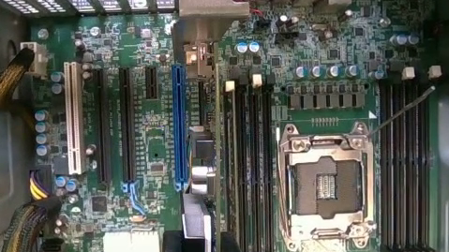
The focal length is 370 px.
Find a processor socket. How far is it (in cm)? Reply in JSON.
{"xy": [322, 183], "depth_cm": 29.3}
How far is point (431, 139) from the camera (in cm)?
29.3
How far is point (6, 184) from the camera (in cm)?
25.9
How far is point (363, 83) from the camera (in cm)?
29.0
